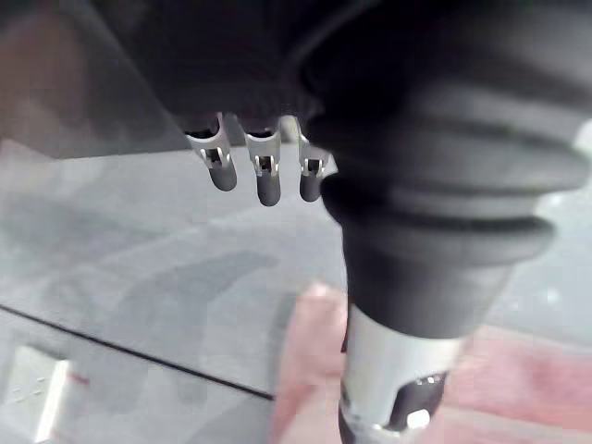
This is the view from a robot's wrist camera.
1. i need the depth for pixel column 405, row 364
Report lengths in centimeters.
I'd say 7 centimeters.
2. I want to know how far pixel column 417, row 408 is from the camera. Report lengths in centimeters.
That's 8 centimeters.
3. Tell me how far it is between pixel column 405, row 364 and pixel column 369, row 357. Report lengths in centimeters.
About 1 centimeter.
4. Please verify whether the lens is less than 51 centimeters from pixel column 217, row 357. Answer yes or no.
Yes
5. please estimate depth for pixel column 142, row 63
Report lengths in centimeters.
Close to 7 centimeters.
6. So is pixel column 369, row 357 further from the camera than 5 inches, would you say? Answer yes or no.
No
